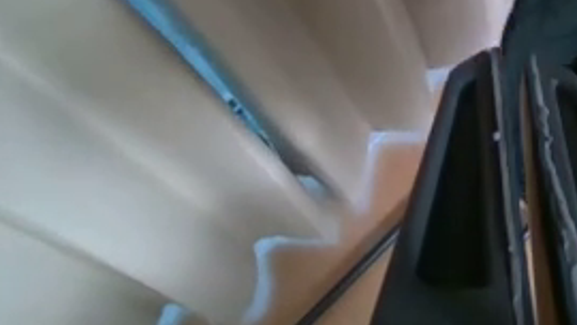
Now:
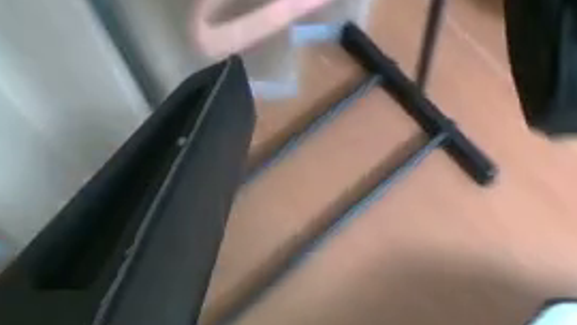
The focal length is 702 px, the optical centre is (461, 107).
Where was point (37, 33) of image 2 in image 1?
[186, 129]
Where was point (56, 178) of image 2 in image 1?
[226, 247]
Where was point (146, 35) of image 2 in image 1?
[284, 114]
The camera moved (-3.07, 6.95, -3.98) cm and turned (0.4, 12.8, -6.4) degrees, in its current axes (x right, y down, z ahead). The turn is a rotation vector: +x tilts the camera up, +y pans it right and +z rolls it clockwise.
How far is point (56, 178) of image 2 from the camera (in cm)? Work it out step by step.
In image 1: (226, 247)
Lens distortion: small
Corrected for the turn = (226, 247) rotated by (-0.4, -12.8, 6.4) degrees = (17, 229)
Disparity in y = 229 - 178 = 51 px
Pixels from centre = 229 - 107 = 122 px
Depth = (focal length × move down - pixels from centre × move ahead) / disparity = (702 × 6.95 - 122 × (-3.98)) / 51 = (4878.9 - (-485.56)) / 51 = 5364.46 / 51 = 105.2 cm
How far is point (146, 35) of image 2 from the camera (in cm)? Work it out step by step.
In image 1: (284, 114)
Lens distortion: small
Corrected for the turn = (284, 114) rotated by (-0.4, -12.8, 6.4) degrees = (104, 89)
Disparity in y = 89 - 35 = 54 px
Pixels from centre = 89 - 107 = -18 px
Depth = (focal length × move down - pixels from centre × move ahead) / disparity = (702 × 6.95 - (-18) × (-3.98)) / 54 = (4878.9 - 71.64) / 54 = 4807.26 / 54 = 89.0 cm
